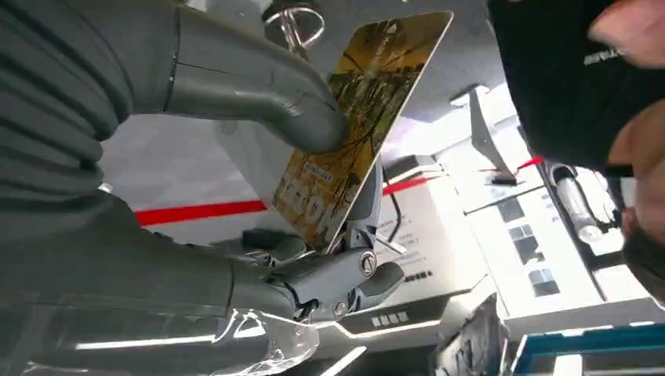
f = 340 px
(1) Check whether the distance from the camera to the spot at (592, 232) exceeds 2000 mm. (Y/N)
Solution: N.
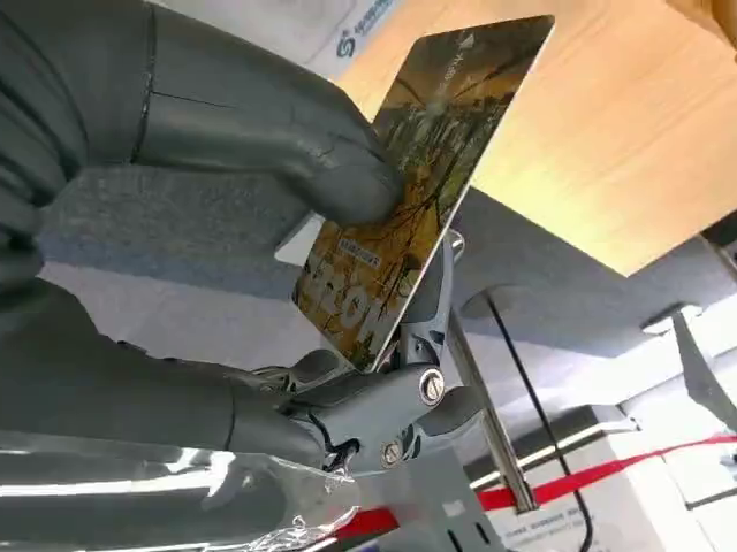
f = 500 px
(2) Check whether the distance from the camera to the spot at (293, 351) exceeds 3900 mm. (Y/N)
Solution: N.
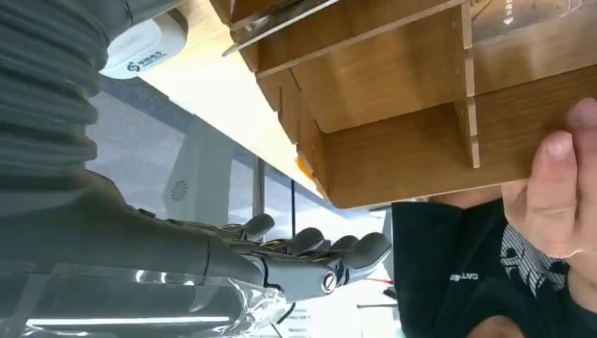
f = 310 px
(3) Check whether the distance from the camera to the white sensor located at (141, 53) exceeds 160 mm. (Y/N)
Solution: Y.
